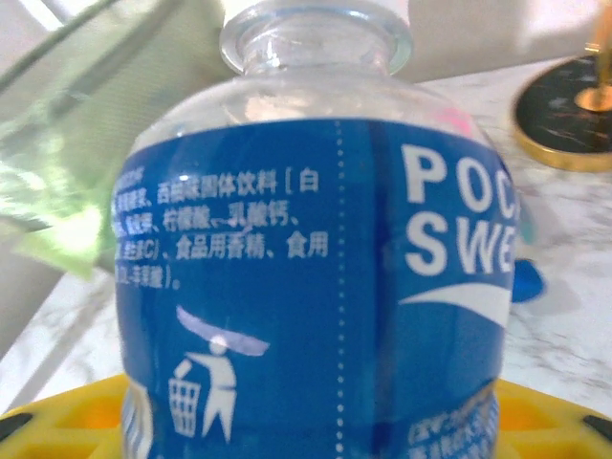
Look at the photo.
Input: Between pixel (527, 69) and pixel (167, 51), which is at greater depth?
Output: pixel (527, 69)
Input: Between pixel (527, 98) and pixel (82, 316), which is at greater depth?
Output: pixel (82, 316)
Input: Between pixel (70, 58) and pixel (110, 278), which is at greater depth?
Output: pixel (110, 278)
